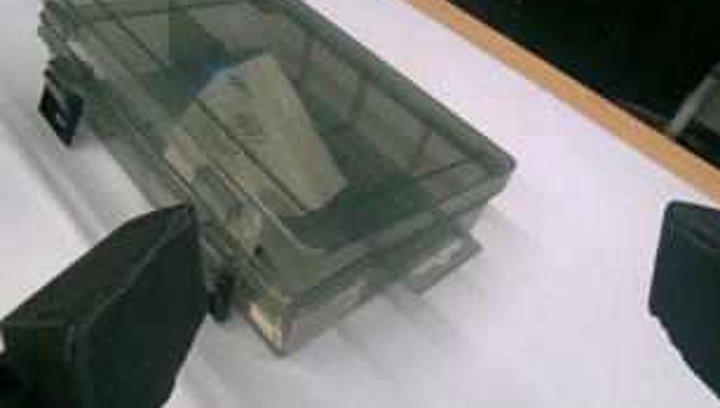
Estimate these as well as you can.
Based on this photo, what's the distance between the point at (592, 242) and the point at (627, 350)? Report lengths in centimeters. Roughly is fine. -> I get 7 centimeters.
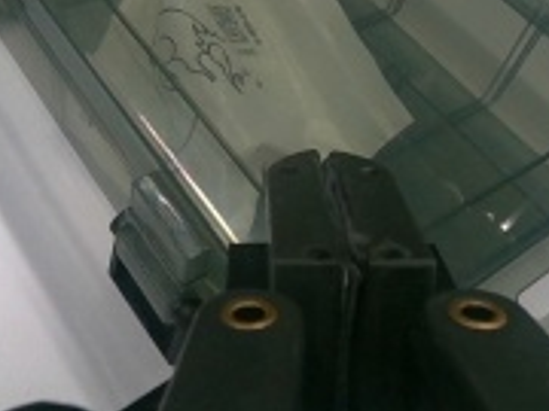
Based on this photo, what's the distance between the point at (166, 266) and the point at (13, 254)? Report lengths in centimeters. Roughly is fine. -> I get 5 centimeters.
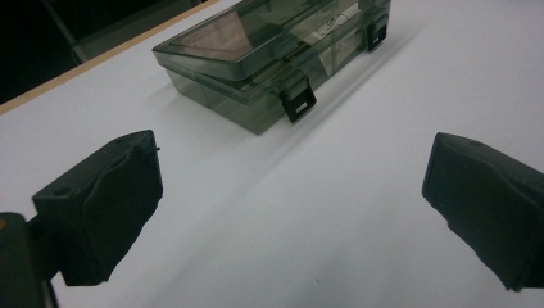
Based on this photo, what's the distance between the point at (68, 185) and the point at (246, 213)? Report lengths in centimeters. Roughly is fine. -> I get 11 centimeters.
